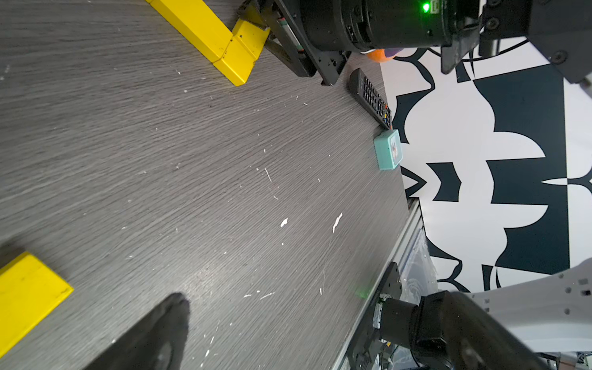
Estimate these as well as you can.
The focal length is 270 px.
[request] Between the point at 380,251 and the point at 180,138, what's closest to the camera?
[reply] the point at 180,138
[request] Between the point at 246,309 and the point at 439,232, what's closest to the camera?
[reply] the point at 246,309
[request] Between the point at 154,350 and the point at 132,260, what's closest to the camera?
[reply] the point at 154,350
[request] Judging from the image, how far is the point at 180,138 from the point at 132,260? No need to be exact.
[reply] 0.09 m
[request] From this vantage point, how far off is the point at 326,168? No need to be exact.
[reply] 0.38 m
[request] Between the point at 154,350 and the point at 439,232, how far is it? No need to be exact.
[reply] 0.73 m
